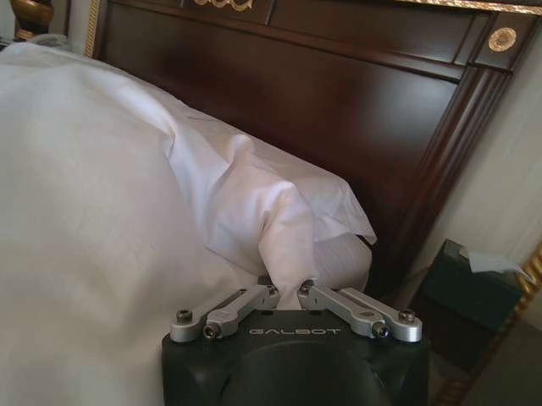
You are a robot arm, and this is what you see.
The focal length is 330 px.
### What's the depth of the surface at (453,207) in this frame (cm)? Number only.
72.5

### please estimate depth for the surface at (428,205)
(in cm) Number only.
63.9

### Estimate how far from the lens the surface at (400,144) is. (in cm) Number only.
66.7

